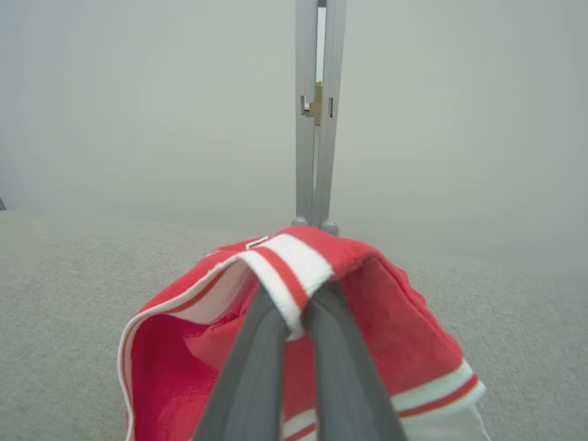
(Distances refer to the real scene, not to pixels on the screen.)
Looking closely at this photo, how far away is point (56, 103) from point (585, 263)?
47.71 inches

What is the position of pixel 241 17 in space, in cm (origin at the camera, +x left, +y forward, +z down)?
(9.3, 53.0, -35.8)

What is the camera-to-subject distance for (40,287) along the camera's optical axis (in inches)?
12.21

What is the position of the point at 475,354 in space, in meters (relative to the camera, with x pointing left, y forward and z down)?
(-0.149, 0.252, 0.110)

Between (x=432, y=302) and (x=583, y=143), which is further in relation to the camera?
(x=583, y=143)

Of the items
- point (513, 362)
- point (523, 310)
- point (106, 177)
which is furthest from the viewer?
point (106, 177)

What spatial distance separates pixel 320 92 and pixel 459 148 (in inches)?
10.72

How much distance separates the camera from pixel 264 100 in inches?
23.38

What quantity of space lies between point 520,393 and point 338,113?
0.49 meters

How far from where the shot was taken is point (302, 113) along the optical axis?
59.2 centimetres

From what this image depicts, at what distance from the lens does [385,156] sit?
1.961 ft

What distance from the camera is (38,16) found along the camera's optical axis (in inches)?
23.59

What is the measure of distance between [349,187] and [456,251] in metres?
0.27

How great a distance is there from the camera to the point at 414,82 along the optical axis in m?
0.53

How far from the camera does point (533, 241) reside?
61.6 centimetres

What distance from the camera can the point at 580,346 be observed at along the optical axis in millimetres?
265

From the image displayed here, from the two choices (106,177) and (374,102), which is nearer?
(374,102)

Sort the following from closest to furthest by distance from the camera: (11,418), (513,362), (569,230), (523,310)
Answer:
(11,418) → (513,362) → (523,310) → (569,230)

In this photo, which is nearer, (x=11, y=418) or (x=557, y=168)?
(x=11, y=418)

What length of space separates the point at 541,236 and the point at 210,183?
70.7 centimetres

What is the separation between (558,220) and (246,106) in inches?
25.32

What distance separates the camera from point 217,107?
2.033 ft

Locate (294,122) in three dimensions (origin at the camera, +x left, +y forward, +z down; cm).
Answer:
(-0.1, 60.3, -19.3)
